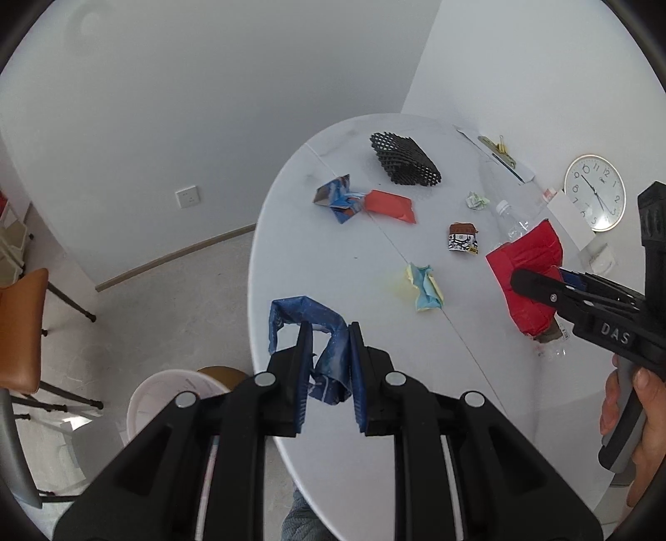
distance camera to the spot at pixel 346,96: 88 cm
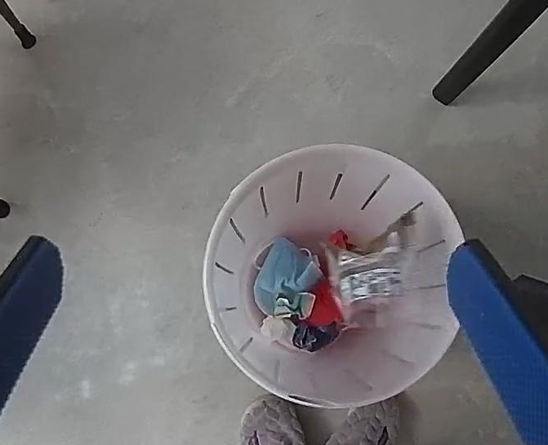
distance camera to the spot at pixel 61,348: 94 cm
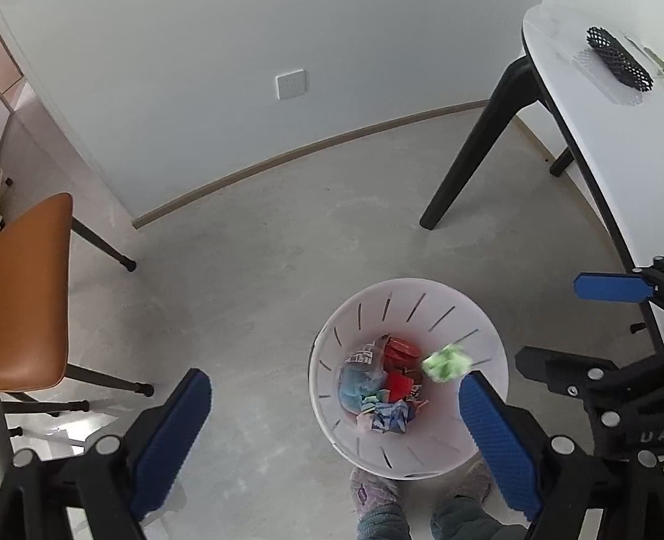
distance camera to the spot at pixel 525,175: 121 cm
